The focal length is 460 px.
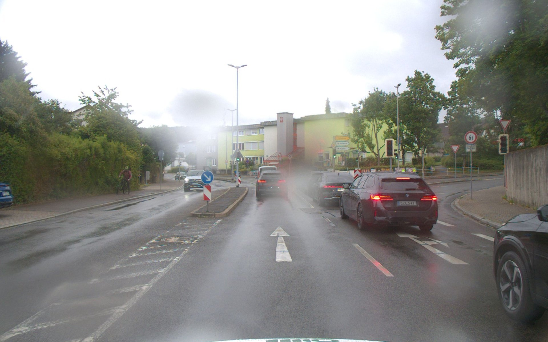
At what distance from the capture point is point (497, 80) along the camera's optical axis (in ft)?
55.6

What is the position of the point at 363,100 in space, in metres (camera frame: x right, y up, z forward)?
(12.31, 9.43, 66.95)

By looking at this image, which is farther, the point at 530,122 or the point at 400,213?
the point at 530,122

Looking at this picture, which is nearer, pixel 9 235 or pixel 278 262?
pixel 278 262

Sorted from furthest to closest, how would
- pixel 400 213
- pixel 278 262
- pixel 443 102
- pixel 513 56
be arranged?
pixel 443 102
pixel 513 56
pixel 400 213
pixel 278 262

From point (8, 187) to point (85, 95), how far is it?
4340cm

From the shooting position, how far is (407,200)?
1128 centimetres

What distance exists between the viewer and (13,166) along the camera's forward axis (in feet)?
59.2

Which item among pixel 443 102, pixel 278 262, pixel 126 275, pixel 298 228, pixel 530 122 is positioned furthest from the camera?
pixel 443 102

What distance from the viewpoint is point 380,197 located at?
11179mm

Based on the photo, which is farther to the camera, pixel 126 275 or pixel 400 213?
pixel 400 213

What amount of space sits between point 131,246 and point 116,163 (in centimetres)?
2379

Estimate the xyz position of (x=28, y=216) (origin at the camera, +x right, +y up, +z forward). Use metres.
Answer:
(-8.63, -1.58, 15.94)

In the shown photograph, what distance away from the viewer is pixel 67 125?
125ft

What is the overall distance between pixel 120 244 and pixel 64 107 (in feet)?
108

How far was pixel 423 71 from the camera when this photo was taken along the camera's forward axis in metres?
68.6

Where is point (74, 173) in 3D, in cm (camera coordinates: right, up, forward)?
(-1070, -28, 2415)

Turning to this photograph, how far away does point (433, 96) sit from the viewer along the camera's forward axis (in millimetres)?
66854

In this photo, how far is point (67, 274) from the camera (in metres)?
6.78

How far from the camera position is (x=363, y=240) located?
10.2 metres

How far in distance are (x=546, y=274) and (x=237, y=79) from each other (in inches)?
1480

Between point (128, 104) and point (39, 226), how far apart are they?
1823 inches

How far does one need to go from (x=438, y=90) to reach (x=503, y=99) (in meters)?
46.1
